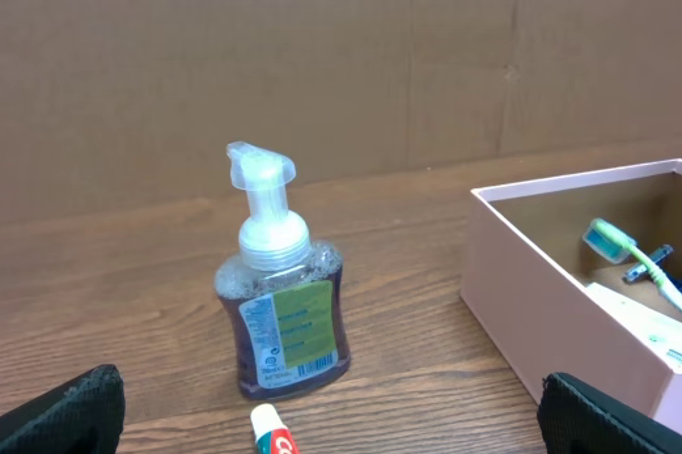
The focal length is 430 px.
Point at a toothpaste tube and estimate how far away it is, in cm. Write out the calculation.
Location: (274, 440)
Opposite edges: (258, 448), (289, 435)
Span in pixels = √((289 - 258)² + (448 - 435)²) = 34 px
True span ≈ 2.0 cm
Depth = focal length · true span / span in pixels = 430 · 2.0 / 34 = 25.3 cm
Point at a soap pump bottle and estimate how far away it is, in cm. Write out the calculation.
Location: (276, 280)
Opposite edges: (216, 273), (342, 263)
Span in pixels = √((342 - 216)² + (273 - 263)²) = 126 px
True span ≈ 7.8 cm
Depth = focal length · true span / span in pixels = 430 · 7.8 / 126 = 26.6 cm
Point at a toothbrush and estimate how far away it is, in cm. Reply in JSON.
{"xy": [609, 241], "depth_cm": 34.9}
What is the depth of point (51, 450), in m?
0.072
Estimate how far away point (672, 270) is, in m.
0.370
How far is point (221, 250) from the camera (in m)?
0.481
